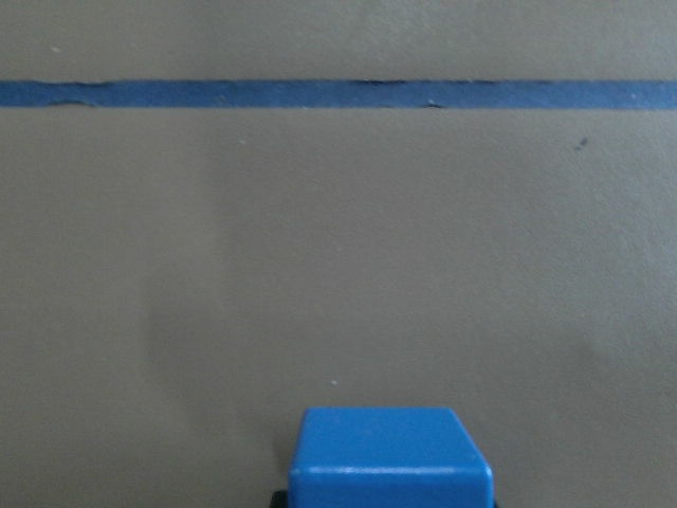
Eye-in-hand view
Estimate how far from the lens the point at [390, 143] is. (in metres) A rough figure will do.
I'd say 0.18 metres.

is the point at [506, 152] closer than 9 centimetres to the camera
No.

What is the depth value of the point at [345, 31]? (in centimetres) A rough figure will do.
About 18 centimetres from the camera.

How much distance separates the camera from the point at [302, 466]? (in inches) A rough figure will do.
The camera is 5 inches from the point at [302, 466].

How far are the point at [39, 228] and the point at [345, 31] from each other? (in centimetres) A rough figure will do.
About 13 centimetres apart.

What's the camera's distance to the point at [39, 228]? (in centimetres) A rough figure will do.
The camera is 18 centimetres from the point at [39, 228].

